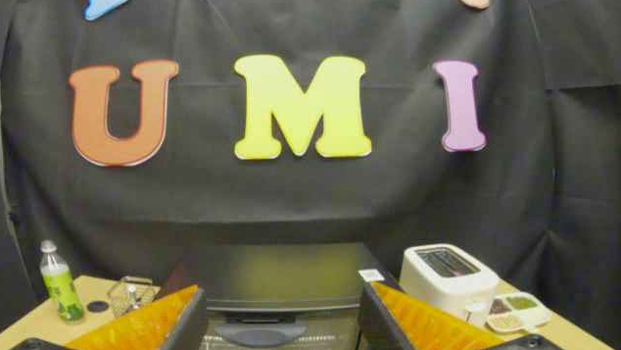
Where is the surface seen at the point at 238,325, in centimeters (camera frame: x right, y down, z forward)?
(-7.9, 20.0, 32.5)

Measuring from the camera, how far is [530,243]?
2.899 ft

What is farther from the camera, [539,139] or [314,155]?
[539,139]

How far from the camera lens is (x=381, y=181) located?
2.583ft

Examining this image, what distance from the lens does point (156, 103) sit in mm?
718

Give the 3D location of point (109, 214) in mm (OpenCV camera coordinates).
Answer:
(-498, 114, 682)

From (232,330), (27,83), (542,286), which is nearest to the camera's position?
(232,330)

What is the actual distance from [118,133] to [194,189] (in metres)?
0.26

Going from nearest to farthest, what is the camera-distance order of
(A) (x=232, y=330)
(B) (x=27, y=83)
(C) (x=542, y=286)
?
(A) (x=232, y=330) < (B) (x=27, y=83) < (C) (x=542, y=286)

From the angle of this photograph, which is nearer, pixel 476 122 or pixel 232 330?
pixel 232 330

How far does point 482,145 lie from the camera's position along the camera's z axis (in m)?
0.83

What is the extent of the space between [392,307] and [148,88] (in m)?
0.81

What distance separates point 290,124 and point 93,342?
28.81 inches

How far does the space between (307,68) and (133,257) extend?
0.72m

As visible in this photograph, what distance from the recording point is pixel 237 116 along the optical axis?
2.483 feet

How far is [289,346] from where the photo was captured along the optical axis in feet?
1.16

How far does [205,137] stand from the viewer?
2.416 ft

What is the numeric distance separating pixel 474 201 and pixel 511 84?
1.545 ft

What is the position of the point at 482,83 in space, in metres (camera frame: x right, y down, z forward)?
(0.540, -0.320, 0.861)

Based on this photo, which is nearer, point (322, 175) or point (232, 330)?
point (232, 330)

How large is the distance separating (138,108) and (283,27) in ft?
1.52

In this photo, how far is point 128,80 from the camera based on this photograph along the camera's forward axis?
71.0 centimetres

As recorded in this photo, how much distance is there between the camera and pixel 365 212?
774mm
